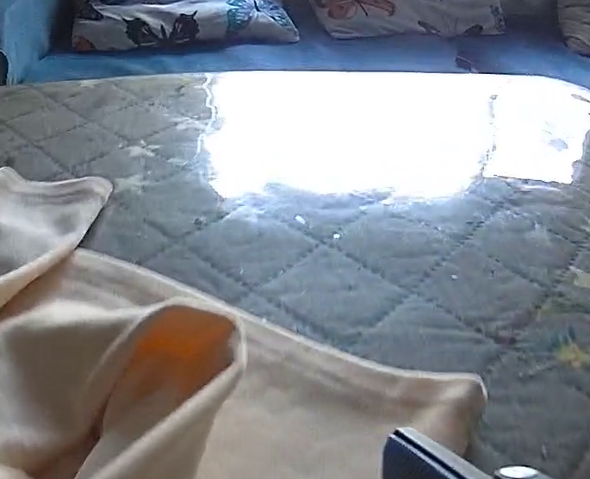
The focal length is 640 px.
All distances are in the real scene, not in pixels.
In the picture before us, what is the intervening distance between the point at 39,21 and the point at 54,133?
1.237 meters

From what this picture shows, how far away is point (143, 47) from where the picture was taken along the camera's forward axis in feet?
5.060

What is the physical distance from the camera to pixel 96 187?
34.9cm

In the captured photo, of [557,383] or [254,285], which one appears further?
[254,285]

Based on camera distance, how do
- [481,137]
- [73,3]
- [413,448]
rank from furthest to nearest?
[73,3], [481,137], [413,448]

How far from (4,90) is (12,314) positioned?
1.101 ft

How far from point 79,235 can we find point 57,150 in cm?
13.1

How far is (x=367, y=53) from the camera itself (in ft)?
5.296

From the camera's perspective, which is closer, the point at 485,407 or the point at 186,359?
the point at 186,359

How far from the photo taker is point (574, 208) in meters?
0.375

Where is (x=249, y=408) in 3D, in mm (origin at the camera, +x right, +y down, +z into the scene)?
(-16, 62, 228)

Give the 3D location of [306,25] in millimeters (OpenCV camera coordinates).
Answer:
(46, -613, 1768)

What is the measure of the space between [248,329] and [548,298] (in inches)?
6.01

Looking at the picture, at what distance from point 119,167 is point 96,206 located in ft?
0.215

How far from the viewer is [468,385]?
22.3 centimetres

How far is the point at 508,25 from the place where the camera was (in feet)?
6.263

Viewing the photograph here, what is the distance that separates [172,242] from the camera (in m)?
0.328

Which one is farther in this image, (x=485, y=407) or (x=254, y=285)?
(x=254, y=285)

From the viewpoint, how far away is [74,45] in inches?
61.13

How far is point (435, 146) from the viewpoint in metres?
0.434

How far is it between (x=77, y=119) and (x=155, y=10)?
1235 millimetres

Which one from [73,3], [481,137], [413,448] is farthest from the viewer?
[73,3]

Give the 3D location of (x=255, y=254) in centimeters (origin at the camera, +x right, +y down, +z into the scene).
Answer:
(-2.0, 0.8, 32.1)
